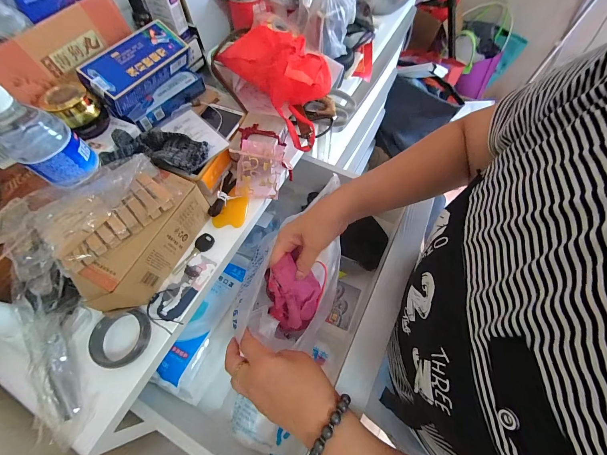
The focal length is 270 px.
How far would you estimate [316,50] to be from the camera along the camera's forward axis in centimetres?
53.8

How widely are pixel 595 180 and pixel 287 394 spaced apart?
29.5 cm

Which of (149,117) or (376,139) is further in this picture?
(376,139)

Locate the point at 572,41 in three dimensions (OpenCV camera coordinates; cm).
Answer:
(123.3, -85.2, 121.4)

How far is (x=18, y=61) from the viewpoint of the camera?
1.090 feet

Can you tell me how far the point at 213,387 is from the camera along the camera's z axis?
440 millimetres

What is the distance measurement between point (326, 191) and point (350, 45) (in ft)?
1.37

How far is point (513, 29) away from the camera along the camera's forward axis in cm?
135.6

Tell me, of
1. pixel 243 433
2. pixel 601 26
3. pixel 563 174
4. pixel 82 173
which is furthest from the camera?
pixel 601 26

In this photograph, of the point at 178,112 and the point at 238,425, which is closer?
the point at 238,425

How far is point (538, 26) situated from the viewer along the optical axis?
52.54 inches

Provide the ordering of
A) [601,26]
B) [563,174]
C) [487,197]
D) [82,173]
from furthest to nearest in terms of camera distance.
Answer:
[601,26]
[82,173]
[487,197]
[563,174]

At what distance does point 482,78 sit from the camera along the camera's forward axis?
56.80 inches

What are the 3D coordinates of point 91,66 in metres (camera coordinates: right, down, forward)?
(-0.294, -0.223, 0.368)

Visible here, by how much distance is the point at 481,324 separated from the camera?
213mm

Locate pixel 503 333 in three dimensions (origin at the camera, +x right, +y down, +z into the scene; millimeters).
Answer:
(148, 78, 196)

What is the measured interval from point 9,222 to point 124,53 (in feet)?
0.94

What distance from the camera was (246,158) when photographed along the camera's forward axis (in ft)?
1.35

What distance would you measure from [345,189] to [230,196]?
0.638 feet

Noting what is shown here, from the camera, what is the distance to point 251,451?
414 mm

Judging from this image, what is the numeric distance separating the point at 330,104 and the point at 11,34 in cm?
45.2

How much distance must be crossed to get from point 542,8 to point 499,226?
1.79m

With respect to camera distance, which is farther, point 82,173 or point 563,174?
point 82,173
